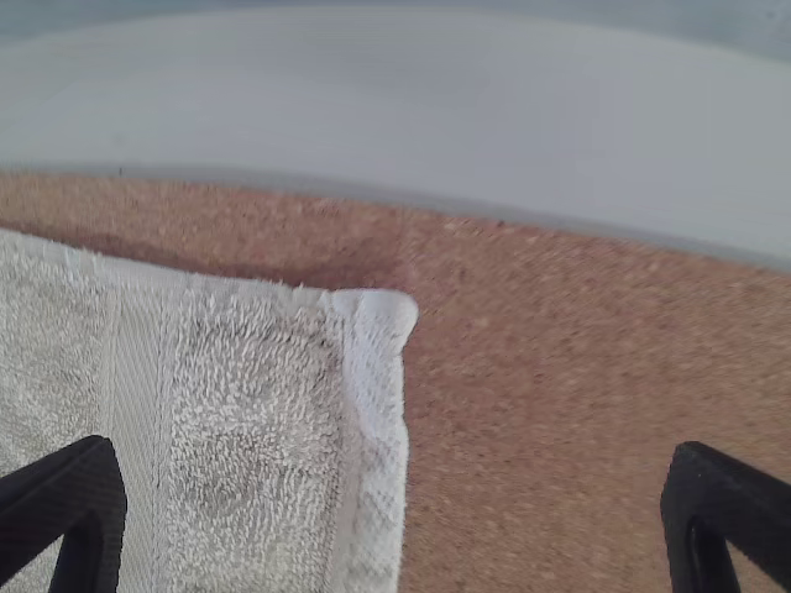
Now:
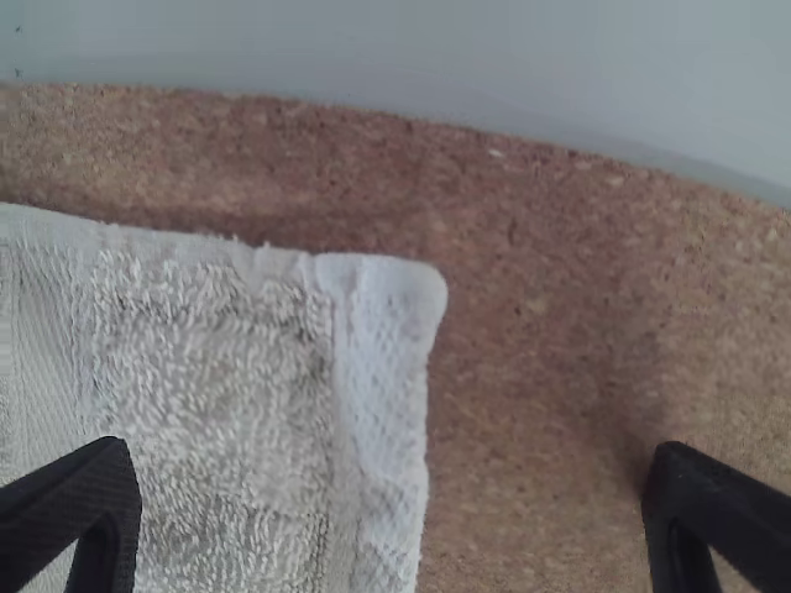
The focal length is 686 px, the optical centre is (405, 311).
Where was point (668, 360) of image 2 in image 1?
[580, 357]
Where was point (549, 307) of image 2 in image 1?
[490, 323]
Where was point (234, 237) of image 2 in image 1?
[280, 281]
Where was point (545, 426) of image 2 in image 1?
[491, 410]
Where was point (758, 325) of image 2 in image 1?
[650, 331]
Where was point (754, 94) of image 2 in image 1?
[640, 165]
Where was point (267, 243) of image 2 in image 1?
[302, 285]
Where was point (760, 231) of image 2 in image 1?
[644, 265]
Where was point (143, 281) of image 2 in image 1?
[216, 309]
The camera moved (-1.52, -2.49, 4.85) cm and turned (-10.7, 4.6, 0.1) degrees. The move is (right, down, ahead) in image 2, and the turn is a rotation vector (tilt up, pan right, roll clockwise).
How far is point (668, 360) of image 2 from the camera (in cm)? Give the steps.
In image 1: (580, 357)
Lens distortion: too large to triangulate
Depth by eye ≈ 10.1 cm
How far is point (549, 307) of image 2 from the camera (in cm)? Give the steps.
In image 1: (490, 323)
Lens distortion: small
Without the rotation = (490, 323) rotated by (10.7, -4.6, -0.1) degrees = (435, 194)
Parallax in x = 435 - 549 = -114 px
Pixels from centre = 435 - 405 = 30 px
Depth = (focal length · move right - pixels from centre · move ahead) / parallax = (686 · (-1.52) - 30 · 4.85) / (-114) = (-1042.72 - 145.5) / (-114) = -1188.22 / (-114) = 10.4 cm
